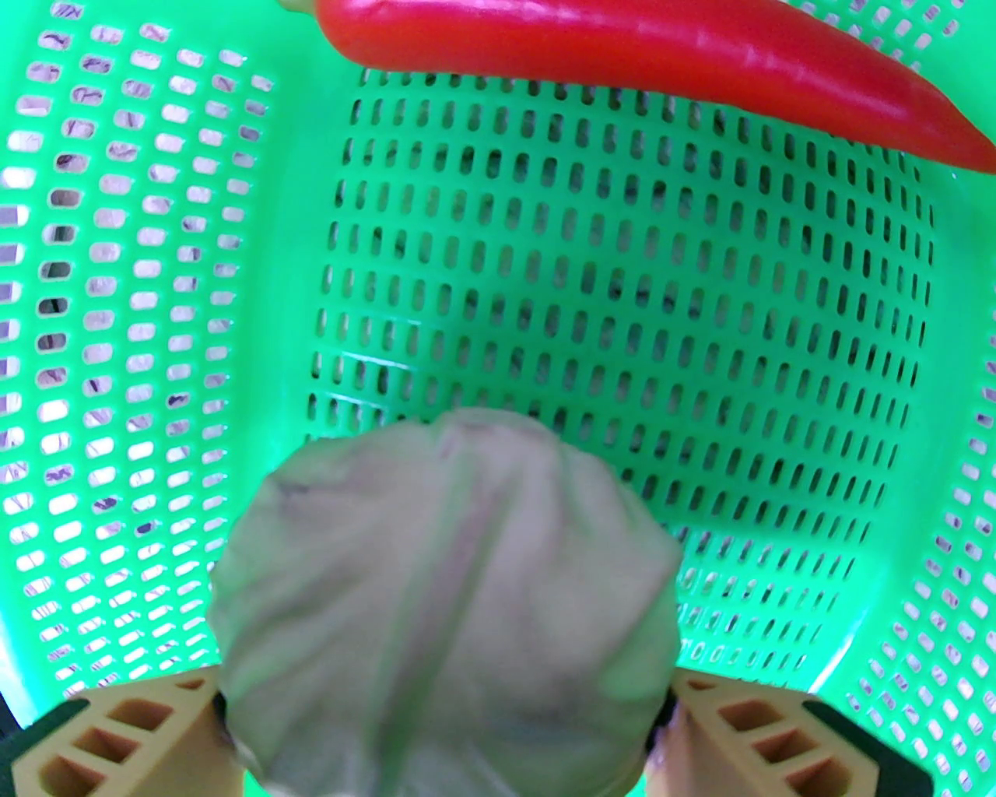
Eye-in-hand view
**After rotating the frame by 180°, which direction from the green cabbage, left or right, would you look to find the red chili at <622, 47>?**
left

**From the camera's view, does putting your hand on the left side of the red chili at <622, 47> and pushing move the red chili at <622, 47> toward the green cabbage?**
no

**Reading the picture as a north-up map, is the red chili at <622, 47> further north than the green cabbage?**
yes

